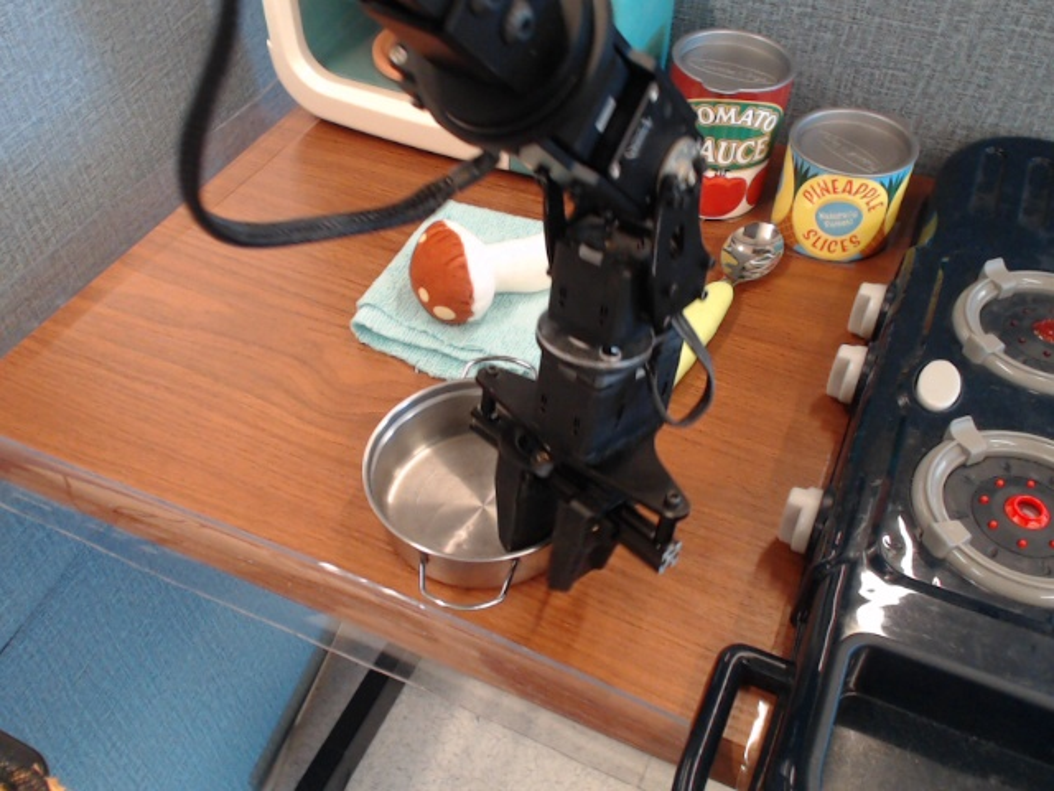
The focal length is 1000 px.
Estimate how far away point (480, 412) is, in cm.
39.4
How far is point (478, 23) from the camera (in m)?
0.196
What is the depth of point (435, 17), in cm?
18.9
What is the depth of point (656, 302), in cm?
30.9
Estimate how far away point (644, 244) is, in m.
0.314
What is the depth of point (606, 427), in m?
0.344
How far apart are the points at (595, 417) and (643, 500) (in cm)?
3.2
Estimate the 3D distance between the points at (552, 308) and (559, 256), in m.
0.019
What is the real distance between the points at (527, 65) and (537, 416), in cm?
16.3
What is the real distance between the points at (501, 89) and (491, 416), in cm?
19.3
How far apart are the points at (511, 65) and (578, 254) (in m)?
0.106
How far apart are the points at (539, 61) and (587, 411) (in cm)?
14.5
